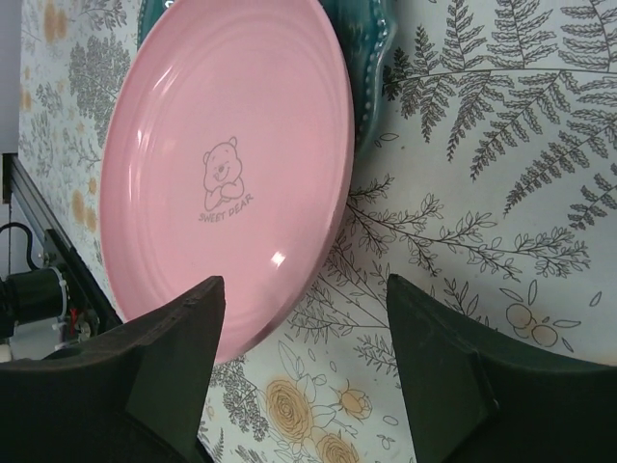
Input: Is the gripper pointing at the pink plate at pixel (228, 158) tightly enough, meaning within 30 mm?
(a) No
(b) Yes
Output: a
Input: For alignment with the teal plate at pixel (362, 23), would you move the gripper left or right?
(a) right
(b) left
Output: a
Input: What is the remaining forward travel for the fingers to reach the pink plate at pixel (228, 158)?
(a) 84 mm
(b) 43 mm
Output: a
